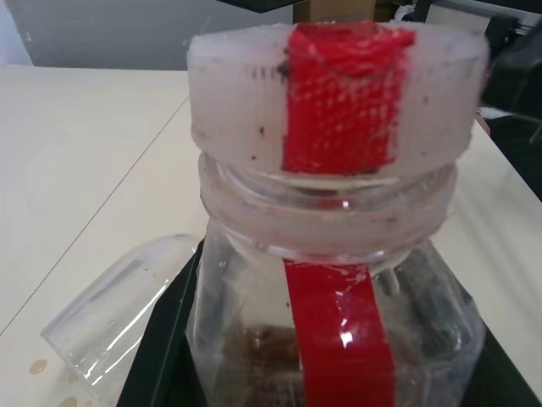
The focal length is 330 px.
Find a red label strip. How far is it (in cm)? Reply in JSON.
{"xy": [347, 67], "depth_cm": 6.1}
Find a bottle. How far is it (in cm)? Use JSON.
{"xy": [332, 127], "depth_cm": 6.9}
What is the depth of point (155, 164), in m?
0.361
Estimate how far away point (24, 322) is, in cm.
22.1
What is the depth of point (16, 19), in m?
0.668
